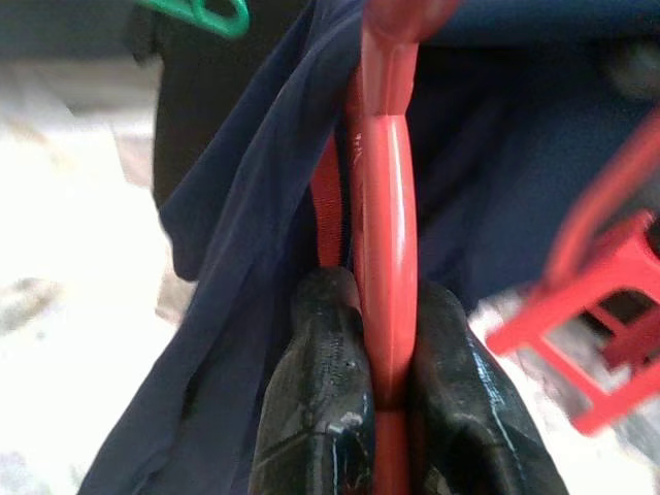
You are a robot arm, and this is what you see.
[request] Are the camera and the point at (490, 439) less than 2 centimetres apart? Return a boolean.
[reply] False
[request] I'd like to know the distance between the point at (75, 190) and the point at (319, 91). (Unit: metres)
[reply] Somewhere around 1.069 metres.
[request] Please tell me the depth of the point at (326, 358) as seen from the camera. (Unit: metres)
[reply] About 0.063 metres.
